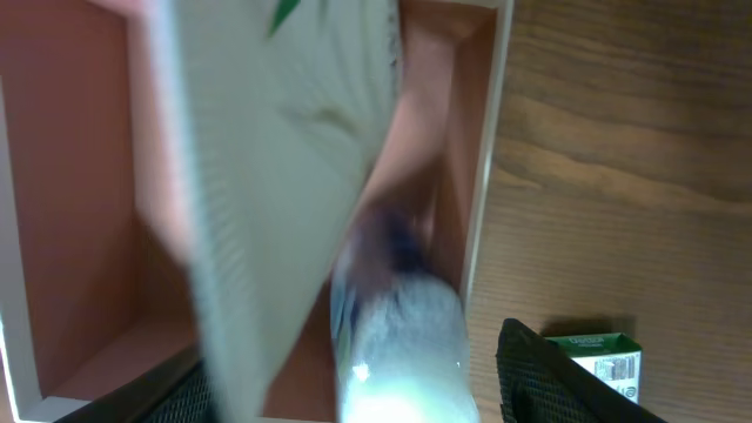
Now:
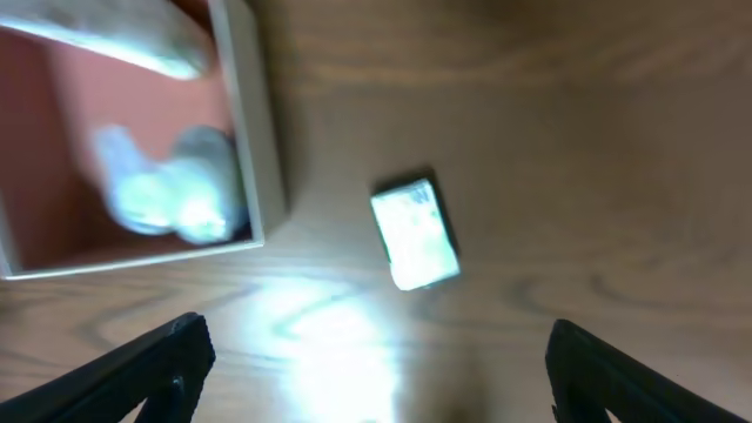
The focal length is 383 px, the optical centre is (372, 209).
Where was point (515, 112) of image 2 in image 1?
out of view
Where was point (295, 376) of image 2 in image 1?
out of view
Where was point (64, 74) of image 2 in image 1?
[146, 69]
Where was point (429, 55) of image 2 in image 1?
[684, 171]
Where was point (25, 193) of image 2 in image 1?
[64, 264]
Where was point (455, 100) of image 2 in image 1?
[695, 238]
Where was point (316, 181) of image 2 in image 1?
[473, 300]
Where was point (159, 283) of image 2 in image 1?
hidden
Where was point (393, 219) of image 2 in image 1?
hidden
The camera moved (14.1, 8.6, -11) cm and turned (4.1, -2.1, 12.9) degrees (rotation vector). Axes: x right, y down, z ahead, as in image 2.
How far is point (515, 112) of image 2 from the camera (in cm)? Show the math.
Same point in image 1: out of view, so can't triangulate
Depth ≈ 34.4 cm
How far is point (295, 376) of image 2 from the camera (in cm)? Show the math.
Same point in image 1: out of view, so can't triangulate
Depth ≈ 38.4 cm
